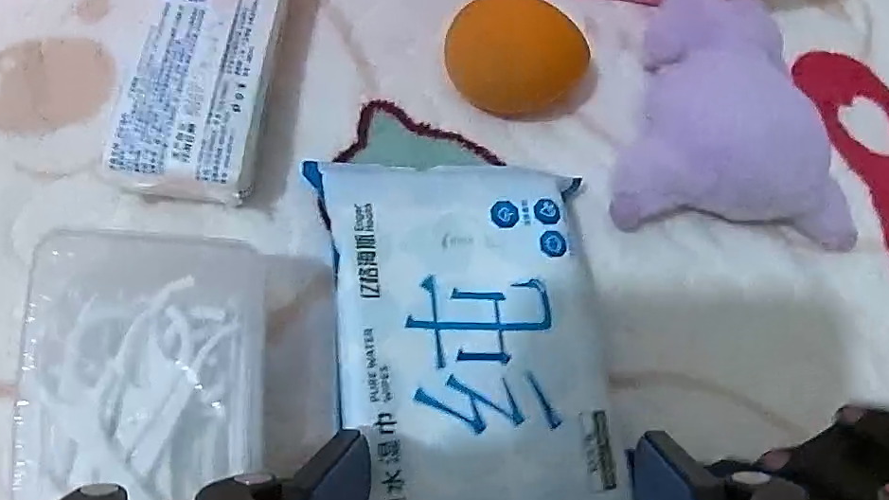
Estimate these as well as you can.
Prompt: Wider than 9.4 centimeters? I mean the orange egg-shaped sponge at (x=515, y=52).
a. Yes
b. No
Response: b

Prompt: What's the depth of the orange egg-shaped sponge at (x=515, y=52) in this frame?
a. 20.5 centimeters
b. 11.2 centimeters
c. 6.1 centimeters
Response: a

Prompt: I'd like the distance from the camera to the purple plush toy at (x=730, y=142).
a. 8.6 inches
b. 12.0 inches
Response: a

